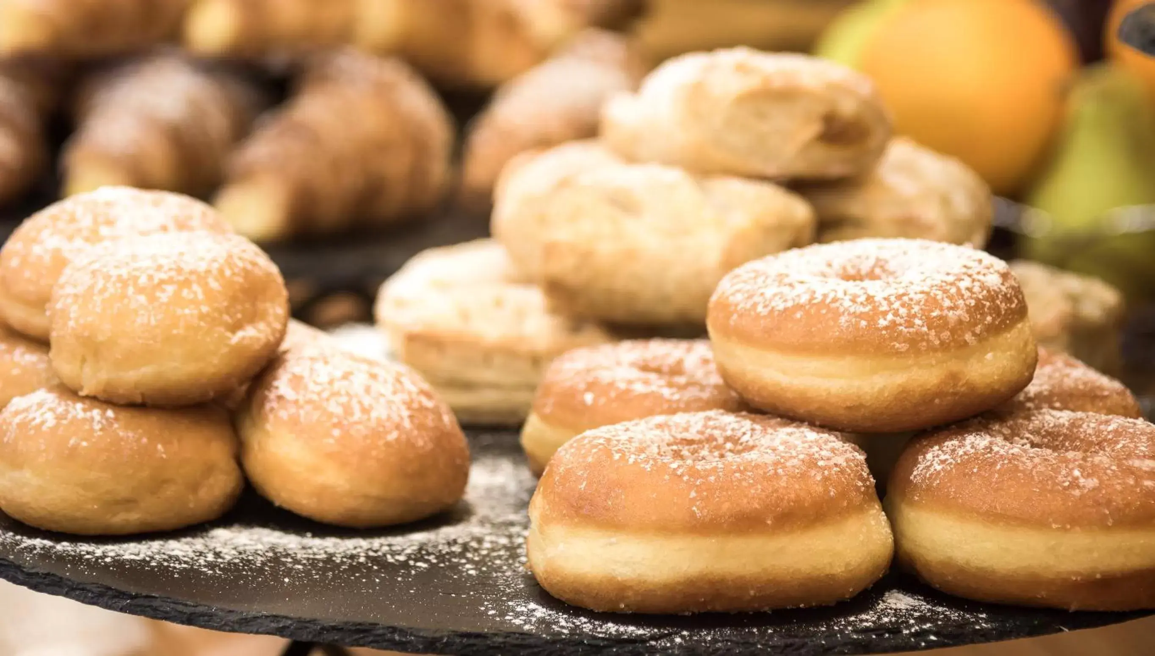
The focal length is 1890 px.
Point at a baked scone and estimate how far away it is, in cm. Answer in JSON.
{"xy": [640, 236], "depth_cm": 52.0}
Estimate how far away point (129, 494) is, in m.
0.439
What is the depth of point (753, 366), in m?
0.434
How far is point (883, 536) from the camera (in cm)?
41.8
